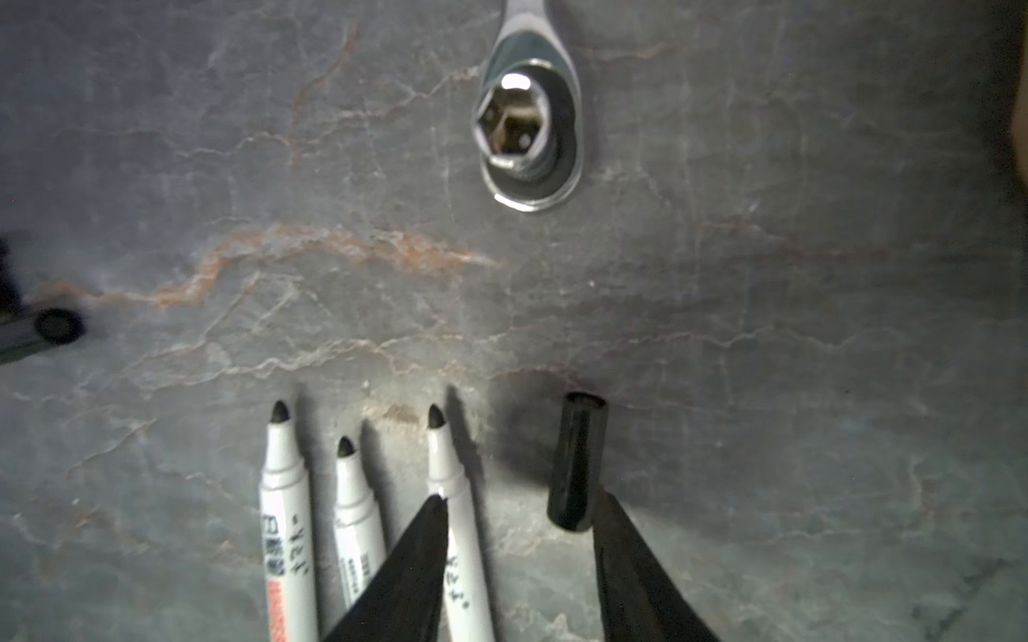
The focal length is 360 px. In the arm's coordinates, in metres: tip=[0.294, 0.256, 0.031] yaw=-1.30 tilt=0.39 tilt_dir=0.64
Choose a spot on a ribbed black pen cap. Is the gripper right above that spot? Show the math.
Ribbed black pen cap: at (583, 418)
Spot straight below the gripper: (527, 479)
Error right in the image ≈ 0.017 m
Error up in the image ≈ 0.022 m
Image right, in the arm's axes = (cos(yaw), sin(yaw)) = (cos(-1.30), sin(-1.30)) = (0.267, -0.964)
Image up, in the arm's axes = (-sin(yaw), cos(yaw)) = (0.964, 0.267)
Move = error right * image right + error up * image up = 0.017 * (0.267, -0.964) + 0.022 * (0.964, 0.267) = (0.026, -0.011) m
Target = tip + move = (0.294, 0.256) + (0.026, -0.011) = (0.320, 0.245) m
Length of the move = sqrt(0.026^2 + (-0.011)^2) = 0.028 m
Lined up (within 0.02 m)? 0.028 >= 0.02, so no
